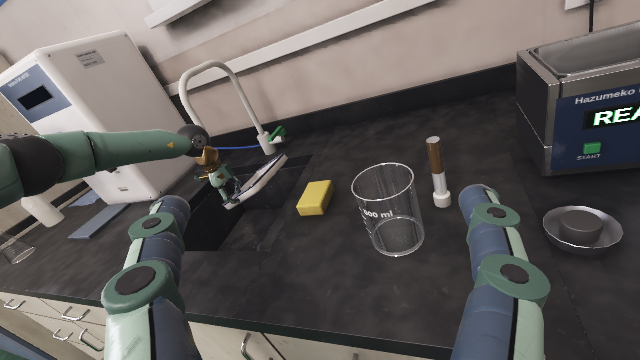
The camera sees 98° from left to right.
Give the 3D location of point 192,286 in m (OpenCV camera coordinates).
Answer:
(-0.252, 0.211, 0.551)

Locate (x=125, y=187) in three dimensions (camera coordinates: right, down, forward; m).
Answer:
(-0.686, 0.026, 0.983)

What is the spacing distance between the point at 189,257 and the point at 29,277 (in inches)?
24.78

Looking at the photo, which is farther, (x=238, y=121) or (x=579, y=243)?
(x=238, y=121)

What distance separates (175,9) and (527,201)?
100.9 cm

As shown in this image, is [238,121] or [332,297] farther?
[238,121]

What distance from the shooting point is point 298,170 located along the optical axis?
0.910 m

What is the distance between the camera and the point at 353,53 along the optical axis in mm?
820

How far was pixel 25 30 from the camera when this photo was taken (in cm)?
113.9

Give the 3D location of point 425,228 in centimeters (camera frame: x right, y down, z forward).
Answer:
(17.6, 8.1, 46.5)

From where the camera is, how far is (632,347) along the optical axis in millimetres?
262

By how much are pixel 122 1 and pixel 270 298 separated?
1.099 meters

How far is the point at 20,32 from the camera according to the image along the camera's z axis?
1153 millimetres

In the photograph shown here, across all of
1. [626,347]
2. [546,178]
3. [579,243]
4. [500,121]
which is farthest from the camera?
[500,121]

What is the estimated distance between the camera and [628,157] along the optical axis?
39.7 centimetres

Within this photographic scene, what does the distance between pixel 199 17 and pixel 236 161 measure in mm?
481

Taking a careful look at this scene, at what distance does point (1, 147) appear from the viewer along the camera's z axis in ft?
1.104

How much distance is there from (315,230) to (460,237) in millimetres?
260

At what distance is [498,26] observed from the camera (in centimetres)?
68.5

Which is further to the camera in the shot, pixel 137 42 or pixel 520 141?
pixel 137 42

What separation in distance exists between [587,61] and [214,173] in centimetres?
72.1

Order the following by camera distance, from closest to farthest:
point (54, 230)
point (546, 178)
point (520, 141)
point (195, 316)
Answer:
point (546, 178) < point (195, 316) < point (520, 141) < point (54, 230)

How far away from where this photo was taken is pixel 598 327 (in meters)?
0.283
